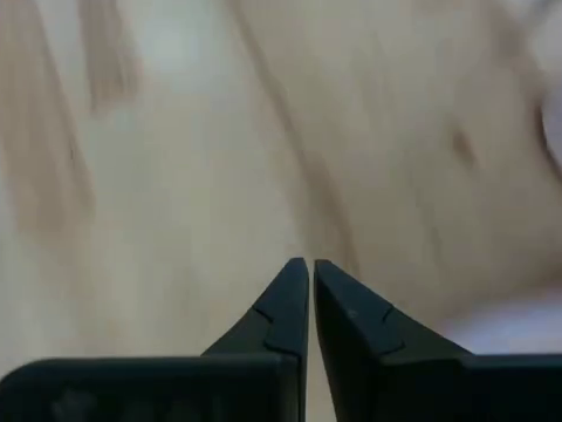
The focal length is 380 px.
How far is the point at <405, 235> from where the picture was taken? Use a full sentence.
The estimated depth of the point at <405, 235> from the camera is 17.1 centimeters.
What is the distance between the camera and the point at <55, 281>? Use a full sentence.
The photo places the point at <55, 281> at a depth of 18.5 centimeters.
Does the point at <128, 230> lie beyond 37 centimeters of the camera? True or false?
false
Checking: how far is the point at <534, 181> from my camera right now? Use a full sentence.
From the lens, the point at <534, 181> is about 16.8 centimeters away.
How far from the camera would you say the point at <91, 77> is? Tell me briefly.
The depth of the point at <91, 77> is 20.0 centimeters.
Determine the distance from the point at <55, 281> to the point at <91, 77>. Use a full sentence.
Between the point at <55, 281> and the point at <91, 77>, the distance is 10.6 centimeters.
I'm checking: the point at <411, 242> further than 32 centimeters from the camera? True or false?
false
